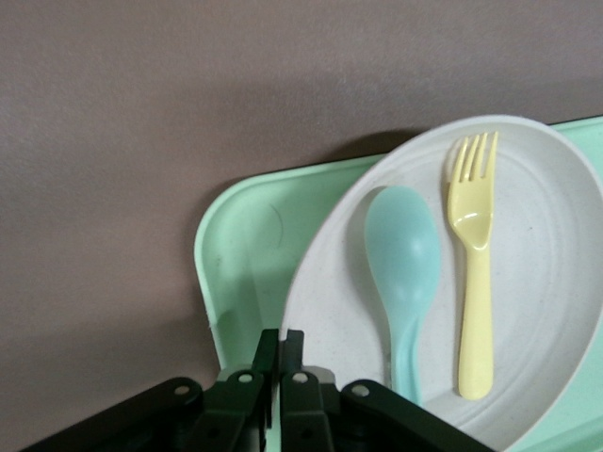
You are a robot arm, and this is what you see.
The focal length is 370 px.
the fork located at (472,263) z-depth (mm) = 192
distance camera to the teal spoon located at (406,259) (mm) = 166
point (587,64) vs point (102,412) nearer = point (102,412)
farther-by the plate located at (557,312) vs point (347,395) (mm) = 109
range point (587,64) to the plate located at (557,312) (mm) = 142
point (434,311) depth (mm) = 200
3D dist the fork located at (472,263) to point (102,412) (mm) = 175
